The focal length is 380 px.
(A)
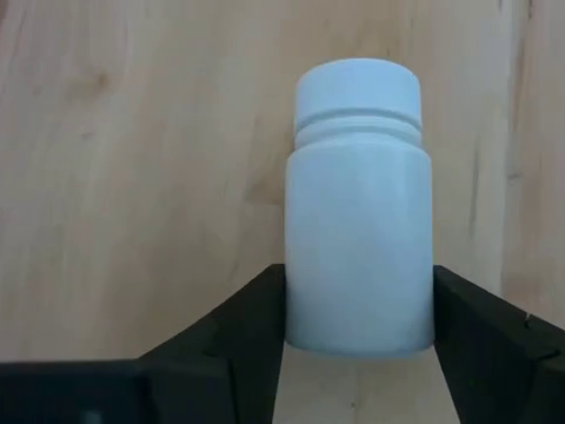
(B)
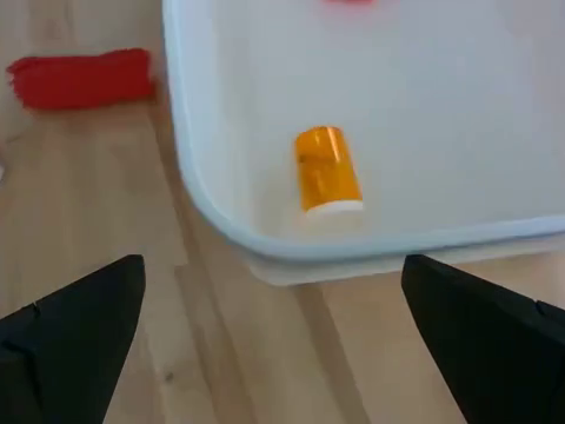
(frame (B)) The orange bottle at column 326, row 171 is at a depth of 11.1 inches.
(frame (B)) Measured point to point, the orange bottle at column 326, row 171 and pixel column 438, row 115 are 4.5 inches apart.
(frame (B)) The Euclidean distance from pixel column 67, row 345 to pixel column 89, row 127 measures 11.1 inches.
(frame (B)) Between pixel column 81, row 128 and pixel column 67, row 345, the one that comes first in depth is pixel column 67, row 345.
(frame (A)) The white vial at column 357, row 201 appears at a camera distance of 3.3 inches.
